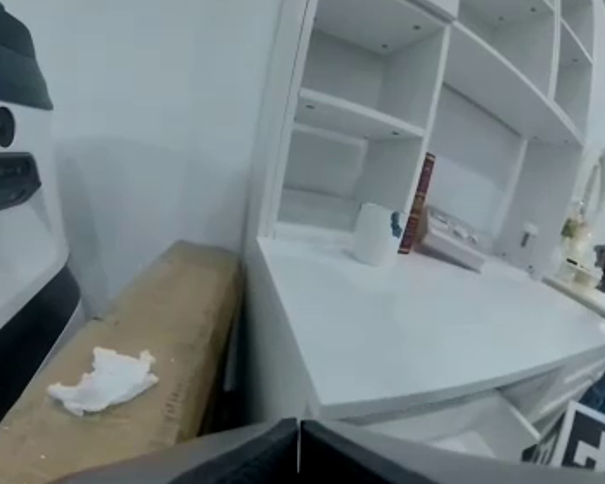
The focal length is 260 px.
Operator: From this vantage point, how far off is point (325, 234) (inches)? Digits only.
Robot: 22.1
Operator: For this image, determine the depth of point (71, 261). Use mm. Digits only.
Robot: 624
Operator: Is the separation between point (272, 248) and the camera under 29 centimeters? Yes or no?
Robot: no
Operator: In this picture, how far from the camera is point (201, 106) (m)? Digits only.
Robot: 0.612
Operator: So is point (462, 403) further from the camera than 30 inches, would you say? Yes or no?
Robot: no
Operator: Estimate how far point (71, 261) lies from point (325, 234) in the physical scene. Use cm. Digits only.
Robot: 73.5
